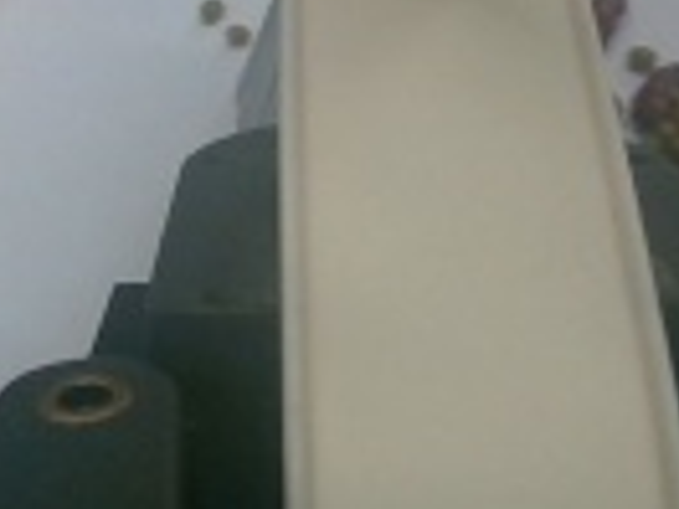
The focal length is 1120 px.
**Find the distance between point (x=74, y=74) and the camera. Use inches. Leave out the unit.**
8.7

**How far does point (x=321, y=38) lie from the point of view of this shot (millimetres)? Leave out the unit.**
88

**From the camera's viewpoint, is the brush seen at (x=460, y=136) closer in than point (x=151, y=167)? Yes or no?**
yes

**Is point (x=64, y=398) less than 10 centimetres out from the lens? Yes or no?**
yes

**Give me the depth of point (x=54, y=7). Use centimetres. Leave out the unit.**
23.4

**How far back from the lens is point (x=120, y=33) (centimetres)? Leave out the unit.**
22.6

